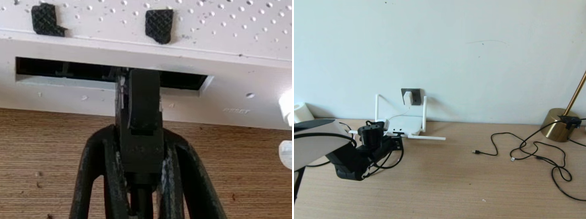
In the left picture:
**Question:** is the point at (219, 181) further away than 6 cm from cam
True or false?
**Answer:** true

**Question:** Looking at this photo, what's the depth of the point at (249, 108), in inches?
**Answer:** 5.5 in or so.

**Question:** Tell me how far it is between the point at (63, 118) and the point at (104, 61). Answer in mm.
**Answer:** The distance is about 35 mm.

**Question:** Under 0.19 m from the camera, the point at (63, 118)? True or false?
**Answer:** true

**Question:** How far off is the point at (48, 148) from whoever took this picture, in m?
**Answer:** It's 0.135 m away.

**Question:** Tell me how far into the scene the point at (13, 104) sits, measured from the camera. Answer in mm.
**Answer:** It's about 132 mm away.

